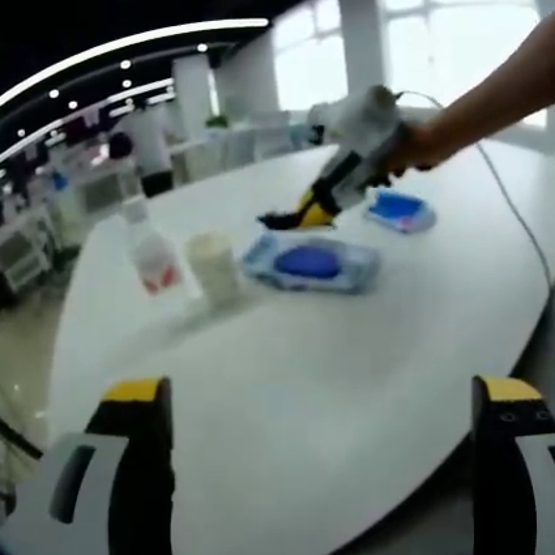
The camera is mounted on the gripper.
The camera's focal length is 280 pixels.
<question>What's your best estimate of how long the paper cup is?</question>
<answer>10.6 centimetres</answer>
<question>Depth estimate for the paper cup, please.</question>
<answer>32.8 centimetres</answer>
